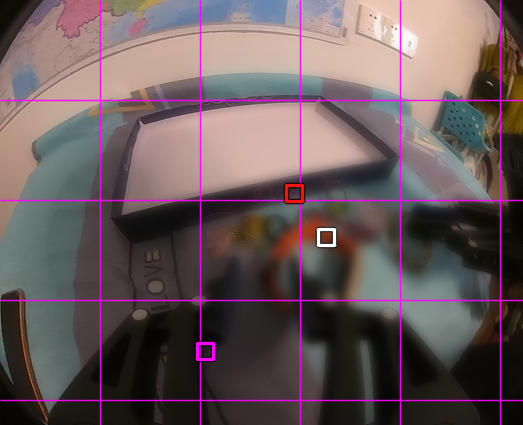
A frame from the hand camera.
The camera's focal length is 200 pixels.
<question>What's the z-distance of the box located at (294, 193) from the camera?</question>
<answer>172 millimeters, roughly.</answer>
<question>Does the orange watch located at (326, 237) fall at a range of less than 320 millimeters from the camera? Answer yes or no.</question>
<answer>Yes.</answer>
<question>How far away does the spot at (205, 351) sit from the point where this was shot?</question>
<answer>97 millimeters, roughly.</answer>
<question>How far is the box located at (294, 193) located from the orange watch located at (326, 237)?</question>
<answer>Around 48 millimeters, point to point.</answer>
